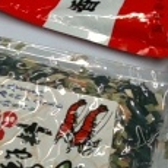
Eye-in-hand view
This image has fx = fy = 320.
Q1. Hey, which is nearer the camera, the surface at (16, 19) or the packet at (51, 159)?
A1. packet at (51, 159)

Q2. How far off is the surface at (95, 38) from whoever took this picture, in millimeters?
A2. 271

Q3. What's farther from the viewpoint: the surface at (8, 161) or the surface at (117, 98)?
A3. surface at (117, 98)

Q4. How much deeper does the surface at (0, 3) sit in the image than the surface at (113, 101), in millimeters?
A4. 52

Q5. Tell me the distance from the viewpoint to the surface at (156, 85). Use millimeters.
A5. 246

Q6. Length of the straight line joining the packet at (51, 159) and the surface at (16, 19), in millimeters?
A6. 140

